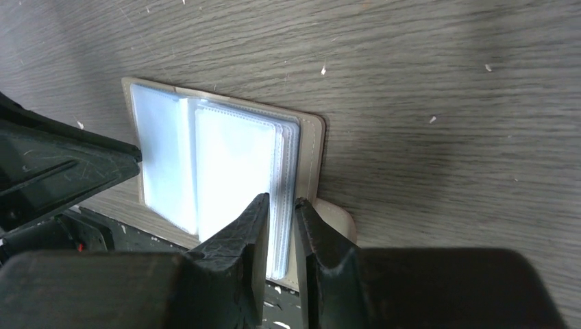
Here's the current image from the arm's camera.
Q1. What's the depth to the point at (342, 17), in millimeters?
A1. 118 millimeters

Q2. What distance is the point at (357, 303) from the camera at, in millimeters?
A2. 38 millimeters

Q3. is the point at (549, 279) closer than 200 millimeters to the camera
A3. yes

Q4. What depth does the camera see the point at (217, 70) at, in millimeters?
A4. 164 millimeters

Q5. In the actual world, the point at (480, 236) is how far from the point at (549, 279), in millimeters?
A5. 25 millimeters

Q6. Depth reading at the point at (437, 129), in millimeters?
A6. 111 millimeters

